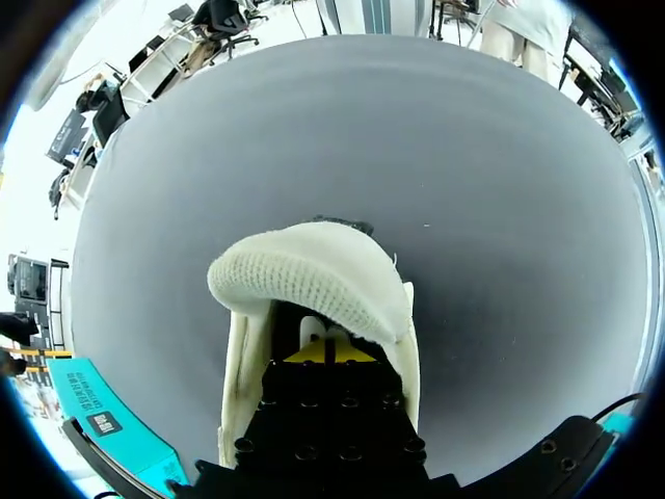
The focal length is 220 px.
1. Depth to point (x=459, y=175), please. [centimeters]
15.4 cm
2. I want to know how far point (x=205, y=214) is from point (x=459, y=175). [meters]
0.238 m
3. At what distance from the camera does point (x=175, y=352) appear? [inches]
6.6 in
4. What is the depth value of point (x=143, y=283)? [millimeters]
193 mm
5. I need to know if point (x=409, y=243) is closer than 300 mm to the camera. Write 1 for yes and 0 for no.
1
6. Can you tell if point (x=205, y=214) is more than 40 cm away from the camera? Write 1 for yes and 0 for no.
0
